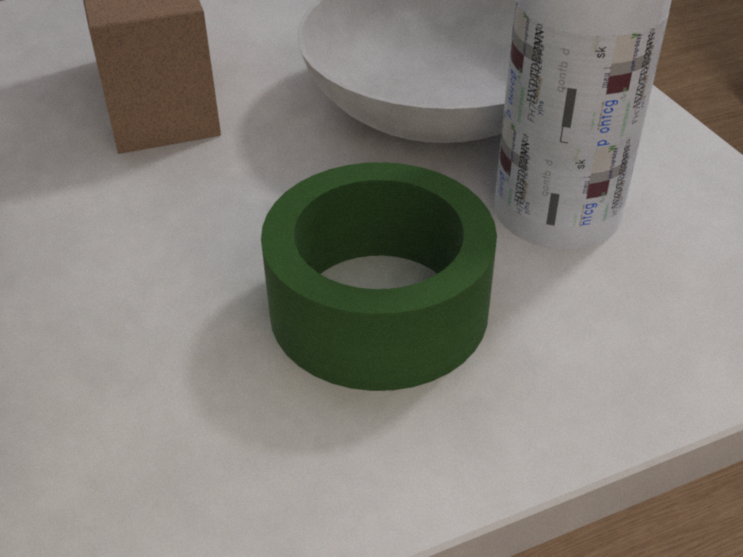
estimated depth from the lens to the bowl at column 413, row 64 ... 605 millimetres
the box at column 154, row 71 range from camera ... 512 millimetres
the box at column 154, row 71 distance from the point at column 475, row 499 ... 299 millimetres
